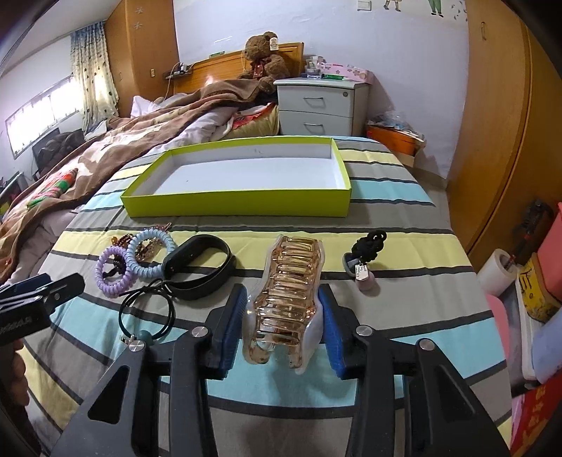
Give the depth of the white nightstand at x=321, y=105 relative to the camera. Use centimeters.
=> 86.1 centimeters
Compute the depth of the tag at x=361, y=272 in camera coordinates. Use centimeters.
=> 14.9 centimeters
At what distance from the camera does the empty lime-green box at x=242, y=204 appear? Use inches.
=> 8.6 inches
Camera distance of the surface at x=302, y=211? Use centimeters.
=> 21.5 centimeters
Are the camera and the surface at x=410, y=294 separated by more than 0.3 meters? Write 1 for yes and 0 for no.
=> 0
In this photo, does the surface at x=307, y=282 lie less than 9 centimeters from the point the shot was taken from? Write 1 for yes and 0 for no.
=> 0
